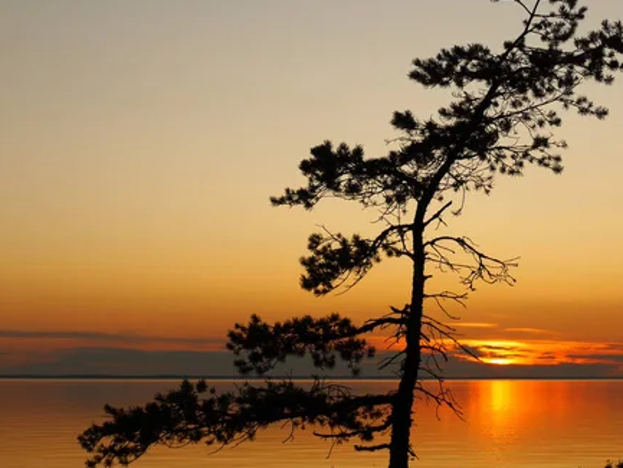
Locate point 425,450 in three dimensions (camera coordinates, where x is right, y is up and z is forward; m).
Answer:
(7.35, -13.97, 64.73)

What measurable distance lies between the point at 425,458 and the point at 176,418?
39.1m

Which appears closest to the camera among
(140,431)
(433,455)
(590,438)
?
(140,431)

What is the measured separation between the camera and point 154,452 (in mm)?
64841

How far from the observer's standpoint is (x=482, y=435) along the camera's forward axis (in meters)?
78.8

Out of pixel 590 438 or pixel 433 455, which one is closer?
pixel 433 455

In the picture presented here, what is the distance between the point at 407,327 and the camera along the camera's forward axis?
22.6m

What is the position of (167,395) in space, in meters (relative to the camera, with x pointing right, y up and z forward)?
(-3.12, -3.50, 21.96)

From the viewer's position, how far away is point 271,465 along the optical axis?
5374cm

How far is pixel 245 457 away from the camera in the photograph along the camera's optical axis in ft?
196

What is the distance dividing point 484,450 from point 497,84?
4633 cm

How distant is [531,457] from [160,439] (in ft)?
137

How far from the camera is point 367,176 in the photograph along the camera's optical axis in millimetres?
22911

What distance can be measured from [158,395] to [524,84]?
427 inches

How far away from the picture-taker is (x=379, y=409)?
22.8 metres

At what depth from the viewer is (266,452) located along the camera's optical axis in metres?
62.2

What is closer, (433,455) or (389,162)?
(389,162)

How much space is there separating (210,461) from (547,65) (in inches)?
1578

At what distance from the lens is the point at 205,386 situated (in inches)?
868

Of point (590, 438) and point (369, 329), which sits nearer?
point (369, 329)

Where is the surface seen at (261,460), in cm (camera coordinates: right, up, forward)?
(-287, -1290, 5752)

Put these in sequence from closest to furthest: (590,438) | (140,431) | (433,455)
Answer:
(140,431), (433,455), (590,438)

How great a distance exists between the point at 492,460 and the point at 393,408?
37436 millimetres
